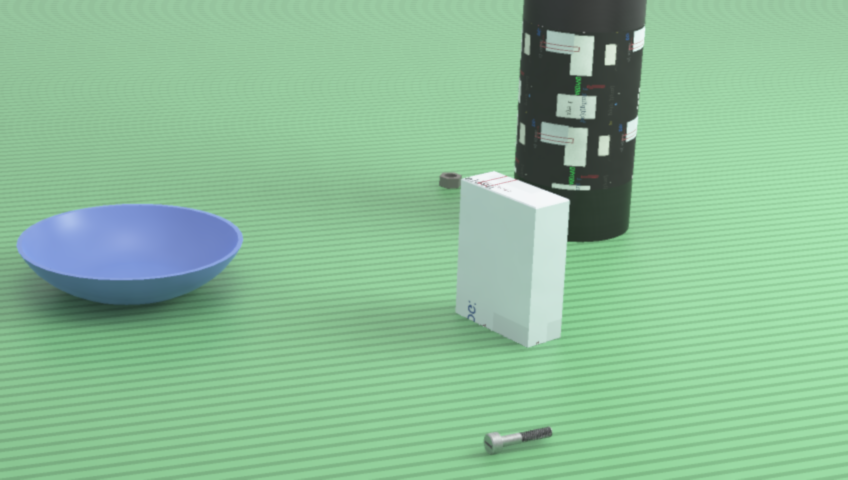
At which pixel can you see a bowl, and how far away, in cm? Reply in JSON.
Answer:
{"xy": [130, 251], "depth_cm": 111.5}

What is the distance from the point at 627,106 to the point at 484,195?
8.07 inches

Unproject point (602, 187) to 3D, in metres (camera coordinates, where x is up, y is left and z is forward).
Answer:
(0.038, -0.129, 1.172)

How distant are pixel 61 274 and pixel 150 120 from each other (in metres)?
0.463

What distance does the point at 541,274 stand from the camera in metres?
0.988

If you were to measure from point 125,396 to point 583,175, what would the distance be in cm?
39.9

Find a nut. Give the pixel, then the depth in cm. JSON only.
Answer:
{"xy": [450, 180], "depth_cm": 128.9}

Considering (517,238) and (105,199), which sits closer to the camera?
(517,238)

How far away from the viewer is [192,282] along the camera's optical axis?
1.023 meters

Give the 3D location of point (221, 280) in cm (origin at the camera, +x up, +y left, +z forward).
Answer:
(-2.7, 13.5, 108.9)

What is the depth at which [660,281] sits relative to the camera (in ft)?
3.656

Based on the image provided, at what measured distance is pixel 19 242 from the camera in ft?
3.452

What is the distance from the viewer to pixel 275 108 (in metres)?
1.499

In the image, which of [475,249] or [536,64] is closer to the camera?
[475,249]

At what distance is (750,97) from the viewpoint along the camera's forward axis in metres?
1.593

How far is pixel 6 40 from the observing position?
171.7cm

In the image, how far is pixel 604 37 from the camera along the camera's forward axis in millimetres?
1133

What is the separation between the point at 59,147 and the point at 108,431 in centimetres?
53.6

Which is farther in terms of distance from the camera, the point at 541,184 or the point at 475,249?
the point at 541,184
